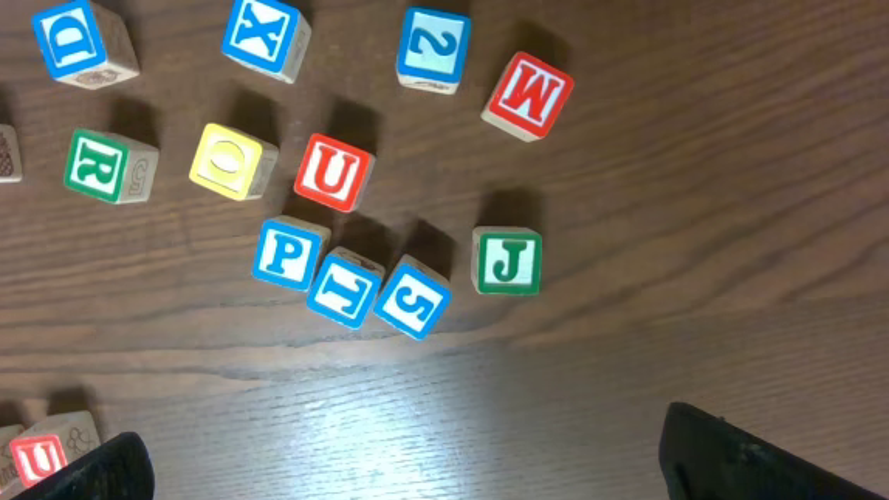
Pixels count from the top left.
The blue cube at (432,53) stays where it is. Does the green cube at (505,245) need to move up or down in the image to get there? Format: JSON -> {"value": "up"}
I need to know whether the green cube at (505,245) is narrow enough for fingers that open to 0.02 m. Is it? Format: JSON -> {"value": false}
Is the blue block at (415,296) narrow enough for the robot's fingers, which open to 0.07 m? Format: JSON -> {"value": true}
To reach the blue cube at (432,53) in this image, which way should the blue block at (415,296) go vertically? Format: JSON -> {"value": "up"}
